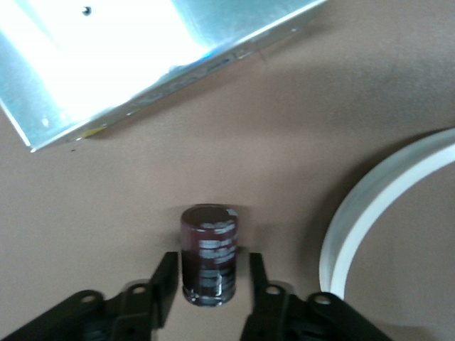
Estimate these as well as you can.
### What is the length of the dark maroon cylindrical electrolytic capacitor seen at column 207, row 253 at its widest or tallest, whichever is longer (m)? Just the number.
0.052

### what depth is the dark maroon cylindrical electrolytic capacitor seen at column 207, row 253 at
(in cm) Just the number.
13.5

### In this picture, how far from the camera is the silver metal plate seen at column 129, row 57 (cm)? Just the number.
10.2

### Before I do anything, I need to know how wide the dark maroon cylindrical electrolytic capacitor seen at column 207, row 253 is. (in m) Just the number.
0.028

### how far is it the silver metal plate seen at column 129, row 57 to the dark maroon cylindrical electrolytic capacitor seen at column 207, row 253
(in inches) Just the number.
3.7

